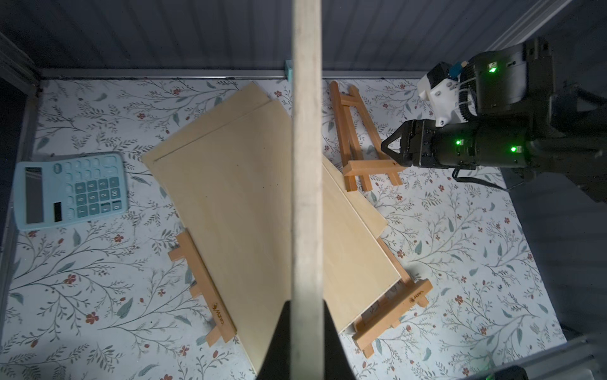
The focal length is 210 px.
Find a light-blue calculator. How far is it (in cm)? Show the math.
Position in the image: (70, 191)
Endpoints: (65, 159), (73, 224)
Size in the image = √((73 - 65)² + (224 - 159)²) = 65 px
Physical size ≈ 12.0 cm
Distance = focal length · physical size / size in the image = 210 · 12.0 / 65 = 38.8 cm
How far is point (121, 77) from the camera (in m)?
0.489
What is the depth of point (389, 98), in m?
0.607
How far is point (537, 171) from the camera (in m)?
0.216
